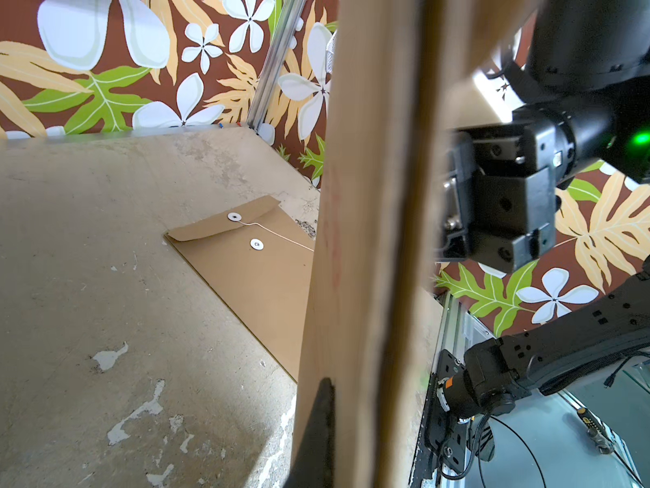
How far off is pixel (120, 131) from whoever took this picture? 546 millimetres
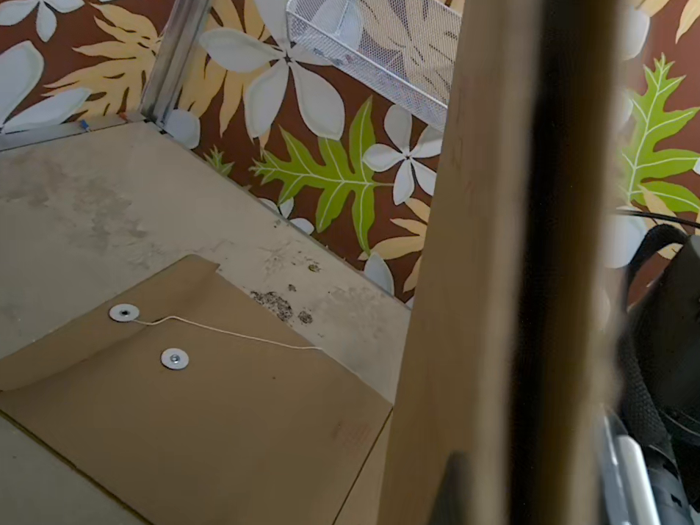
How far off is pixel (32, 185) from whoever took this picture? 655 millimetres
